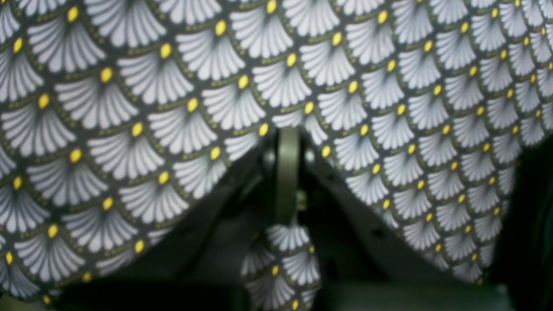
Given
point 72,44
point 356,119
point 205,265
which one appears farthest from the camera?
point 356,119

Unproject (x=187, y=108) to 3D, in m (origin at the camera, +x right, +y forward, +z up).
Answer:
(-0.045, 0.123, 0.024)

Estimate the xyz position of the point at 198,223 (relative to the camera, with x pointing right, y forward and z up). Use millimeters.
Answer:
(-21, 65, -18)

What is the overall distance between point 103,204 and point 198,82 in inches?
3.05

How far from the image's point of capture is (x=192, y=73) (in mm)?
121

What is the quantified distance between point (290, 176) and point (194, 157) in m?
0.057

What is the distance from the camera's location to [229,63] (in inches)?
4.88

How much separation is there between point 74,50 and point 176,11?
1.90 inches

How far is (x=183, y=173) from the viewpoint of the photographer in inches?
5.00

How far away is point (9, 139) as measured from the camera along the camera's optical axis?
10.8 centimetres

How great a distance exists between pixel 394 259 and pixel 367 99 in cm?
11.0

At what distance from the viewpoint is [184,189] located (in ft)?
0.421

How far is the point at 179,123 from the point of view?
0.123 metres

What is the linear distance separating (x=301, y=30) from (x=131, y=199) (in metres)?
0.125

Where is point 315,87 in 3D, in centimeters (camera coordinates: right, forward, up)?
(2.2, 13.6, 3.8)

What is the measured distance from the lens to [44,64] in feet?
0.351

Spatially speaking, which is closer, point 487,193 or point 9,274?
point 9,274

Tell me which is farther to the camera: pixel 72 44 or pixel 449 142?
pixel 449 142

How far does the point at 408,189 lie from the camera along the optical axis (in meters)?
0.160

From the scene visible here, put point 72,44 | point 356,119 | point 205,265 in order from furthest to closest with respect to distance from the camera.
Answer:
point 356,119
point 72,44
point 205,265

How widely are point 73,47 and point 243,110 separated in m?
0.080

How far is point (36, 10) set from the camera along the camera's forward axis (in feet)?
0.339
